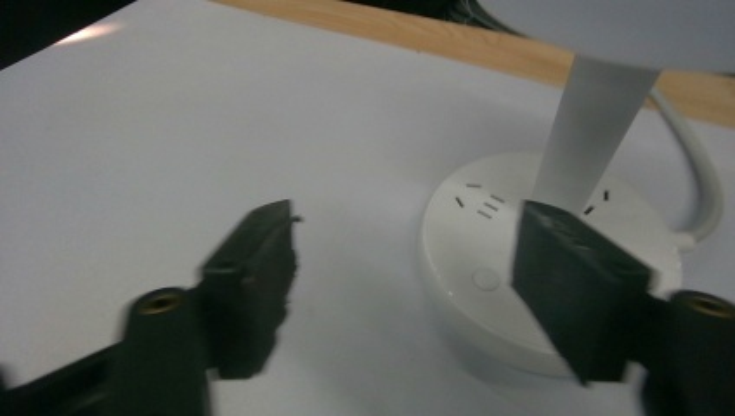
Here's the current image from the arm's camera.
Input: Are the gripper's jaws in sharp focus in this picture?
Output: No, the dark gripper jaws look blurry.
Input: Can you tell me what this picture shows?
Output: A dark two-jawed gripper is over a pale tabletop, with its right jaw in front of a round white base that has socket slots, a button and an upright post.
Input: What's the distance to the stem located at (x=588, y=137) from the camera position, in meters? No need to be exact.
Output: 0.12
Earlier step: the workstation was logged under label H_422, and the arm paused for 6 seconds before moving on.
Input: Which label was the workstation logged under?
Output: H_422
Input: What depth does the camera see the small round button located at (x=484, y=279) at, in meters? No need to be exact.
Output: 0.17
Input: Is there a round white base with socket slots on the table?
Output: Yes, a round white base with socket slots is on the table.
